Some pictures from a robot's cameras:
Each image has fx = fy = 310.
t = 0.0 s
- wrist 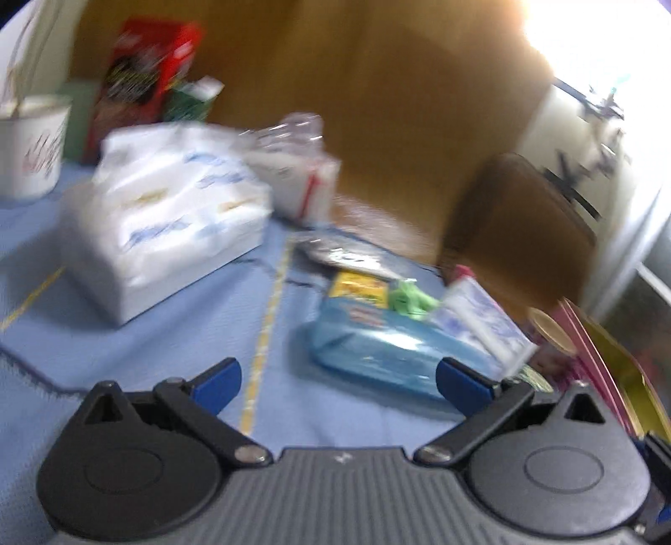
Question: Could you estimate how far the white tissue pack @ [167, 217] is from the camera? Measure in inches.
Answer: approx. 6.5 inches

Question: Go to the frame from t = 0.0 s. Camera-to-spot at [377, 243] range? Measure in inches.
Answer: approx. 17.7 inches

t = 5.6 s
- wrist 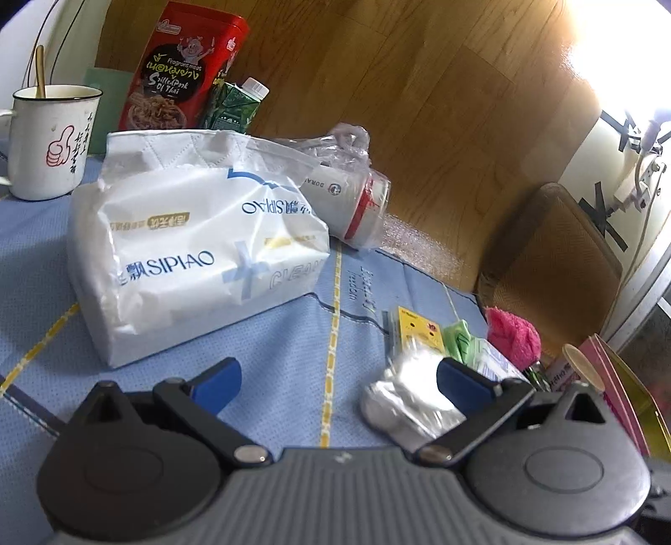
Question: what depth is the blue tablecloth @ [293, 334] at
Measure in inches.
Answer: approx. 7.6 inches

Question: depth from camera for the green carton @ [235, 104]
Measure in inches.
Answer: approx. 9.8 inches

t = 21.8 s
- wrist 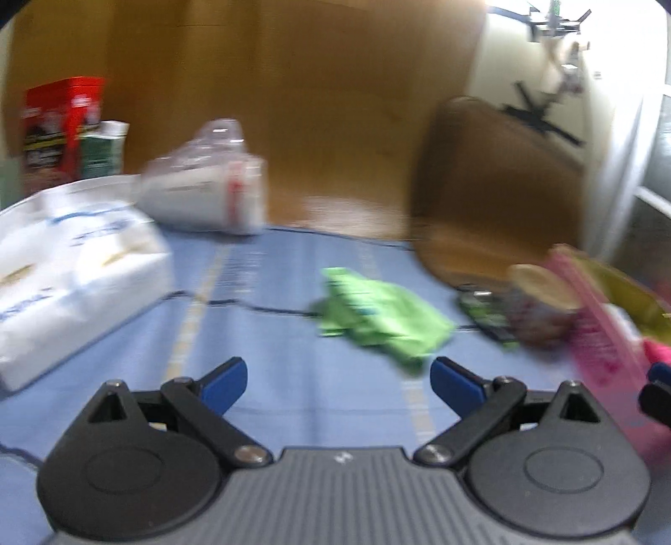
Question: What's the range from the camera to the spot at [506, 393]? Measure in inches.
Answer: approx. 3.1 inches

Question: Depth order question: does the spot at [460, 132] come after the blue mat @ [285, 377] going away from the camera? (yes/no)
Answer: yes

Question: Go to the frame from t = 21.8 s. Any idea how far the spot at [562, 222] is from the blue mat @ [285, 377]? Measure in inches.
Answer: approx. 21.1 inches

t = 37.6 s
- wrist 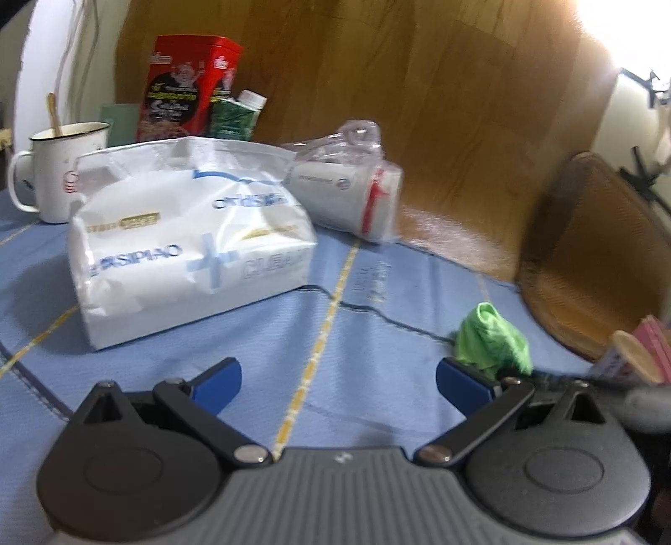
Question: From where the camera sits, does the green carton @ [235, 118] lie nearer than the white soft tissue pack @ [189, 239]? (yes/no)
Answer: no

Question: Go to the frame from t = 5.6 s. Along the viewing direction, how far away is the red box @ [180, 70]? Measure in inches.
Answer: approx. 8.4 inches

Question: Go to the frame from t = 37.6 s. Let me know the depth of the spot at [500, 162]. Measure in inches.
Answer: approx. 14.5 inches

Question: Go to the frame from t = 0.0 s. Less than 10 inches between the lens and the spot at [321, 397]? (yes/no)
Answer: yes

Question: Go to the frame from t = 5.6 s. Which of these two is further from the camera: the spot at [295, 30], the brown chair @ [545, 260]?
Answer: the brown chair @ [545, 260]

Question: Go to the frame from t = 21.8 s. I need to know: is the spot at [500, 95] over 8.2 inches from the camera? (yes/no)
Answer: yes

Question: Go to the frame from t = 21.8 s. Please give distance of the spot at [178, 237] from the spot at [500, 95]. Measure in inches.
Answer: approx. 19.8 inches

